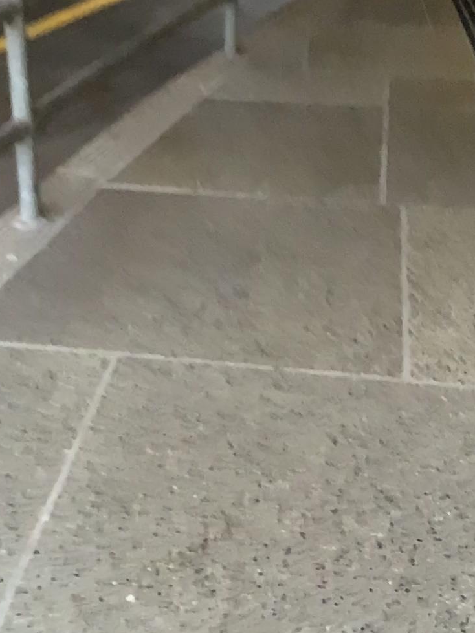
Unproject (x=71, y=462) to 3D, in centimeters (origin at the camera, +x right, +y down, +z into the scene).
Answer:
(-24, 21, 151)

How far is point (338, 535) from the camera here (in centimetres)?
139

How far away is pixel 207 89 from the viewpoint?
9.68ft

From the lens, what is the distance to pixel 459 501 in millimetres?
1452

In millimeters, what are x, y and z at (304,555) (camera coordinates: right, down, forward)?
(83, 297, 1361)

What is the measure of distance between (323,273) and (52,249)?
541 millimetres

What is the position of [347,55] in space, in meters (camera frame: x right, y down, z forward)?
(0.36, -0.84, 3.29)

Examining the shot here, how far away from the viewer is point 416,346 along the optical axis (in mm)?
1786

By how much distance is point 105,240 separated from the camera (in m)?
2.11

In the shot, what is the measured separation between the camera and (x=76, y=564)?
1.34m

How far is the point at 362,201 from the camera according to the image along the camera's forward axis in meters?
2.29

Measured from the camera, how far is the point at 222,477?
58.7 inches

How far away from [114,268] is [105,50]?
2.30ft

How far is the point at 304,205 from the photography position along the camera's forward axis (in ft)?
7.42
